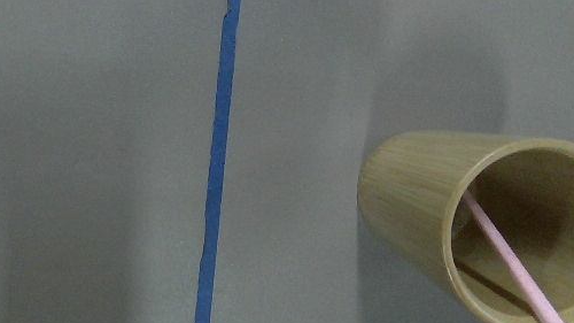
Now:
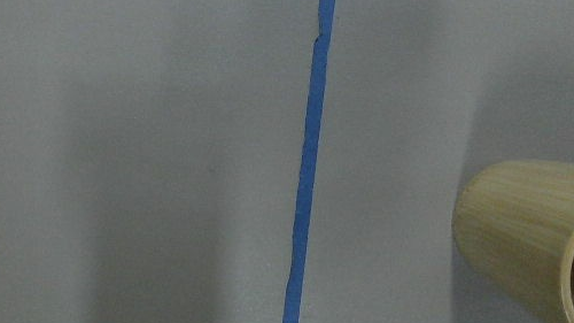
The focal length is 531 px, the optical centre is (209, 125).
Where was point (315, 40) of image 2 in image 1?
[223, 17]
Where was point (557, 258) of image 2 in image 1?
[440, 218]
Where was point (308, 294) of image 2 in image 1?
[221, 269]
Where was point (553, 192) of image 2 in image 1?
[440, 158]
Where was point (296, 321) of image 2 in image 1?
[210, 296]
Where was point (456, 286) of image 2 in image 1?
[361, 254]
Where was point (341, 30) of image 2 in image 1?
[249, 6]
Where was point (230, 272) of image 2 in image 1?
[143, 252]
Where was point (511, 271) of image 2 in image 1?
[404, 235]
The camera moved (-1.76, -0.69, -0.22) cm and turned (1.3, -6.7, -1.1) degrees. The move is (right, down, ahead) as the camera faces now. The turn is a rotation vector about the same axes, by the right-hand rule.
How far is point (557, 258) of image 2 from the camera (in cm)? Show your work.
Match in image 1: (440, 218)
Lens distortion: small
With the camera's turn undone = (440, 218) rotated by (-1.3, 6.7, 1.1) degrees = (517, 242)
Disparity in x = 517 - 557 = -40 px
Pixels from centre = 517 - 209 = 308 px
Depth = (focal length * move right - pixels from centre * move ahead) / disparity = (531 * (-1.76) - 308 * (-0.22)) / (-40) = (-934.56 - (-67.76)) / (-40) = -866.8 / (-40) = 21.7 cm
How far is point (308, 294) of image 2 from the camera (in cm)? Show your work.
Match in image 1: (221, 269)
Lens distortion: small
With the camera's turn undone = (221, 269) rotated by (-1.3, 6.7, 1.1) degrees = (281, 284)
Disparity in x = 281 - 308 = -27 px
Pixels from centre = 281 - 209 = 72 px
Depth = (focal length * move right - pixels from centre * move ahead) / disparity = (531 * (-1.76) - 72 * (-0.22)) / (-27) = (-934.56 - (-15.84)) / (-27) = -918.72 / (-27) = 34.0 cm
